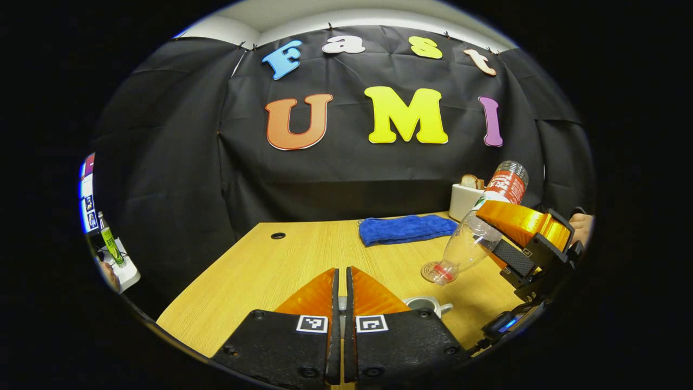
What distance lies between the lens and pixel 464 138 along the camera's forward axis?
1.932 feet

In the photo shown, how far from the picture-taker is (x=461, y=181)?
0.596 metres

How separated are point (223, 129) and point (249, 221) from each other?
0.514 meters

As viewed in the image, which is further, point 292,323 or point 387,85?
point 387,85

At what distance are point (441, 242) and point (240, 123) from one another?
957 mm

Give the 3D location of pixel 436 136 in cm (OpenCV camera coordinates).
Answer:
(38.1, -29.2, 61.0)

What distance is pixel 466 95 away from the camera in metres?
0.552

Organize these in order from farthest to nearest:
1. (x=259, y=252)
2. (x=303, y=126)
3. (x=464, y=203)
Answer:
(x=303, y=126)
(x=464, y=203)
(x=259, y=252)

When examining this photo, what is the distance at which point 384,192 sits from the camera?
0.674 m

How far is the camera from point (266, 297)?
0.840 ft

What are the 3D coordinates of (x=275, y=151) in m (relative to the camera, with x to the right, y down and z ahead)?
(-0.290, -0.220, 0.660)

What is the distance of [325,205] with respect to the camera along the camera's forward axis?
699 mm

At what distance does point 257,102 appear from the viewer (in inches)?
24.64

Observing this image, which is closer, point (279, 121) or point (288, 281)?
point (288, 281)

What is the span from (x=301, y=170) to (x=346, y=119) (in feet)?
0.987

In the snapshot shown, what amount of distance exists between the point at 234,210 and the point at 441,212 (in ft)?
3.085

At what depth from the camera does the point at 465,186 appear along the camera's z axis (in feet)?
1.832

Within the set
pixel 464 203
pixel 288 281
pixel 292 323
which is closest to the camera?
pixel 292 323

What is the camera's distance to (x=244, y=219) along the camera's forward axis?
2.302 ft

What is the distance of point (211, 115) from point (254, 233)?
650mm

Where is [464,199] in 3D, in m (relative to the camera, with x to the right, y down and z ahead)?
(0.447, 0.008, 0.538)

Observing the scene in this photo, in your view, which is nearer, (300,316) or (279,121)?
(300,316)

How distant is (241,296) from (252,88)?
955 millimetres
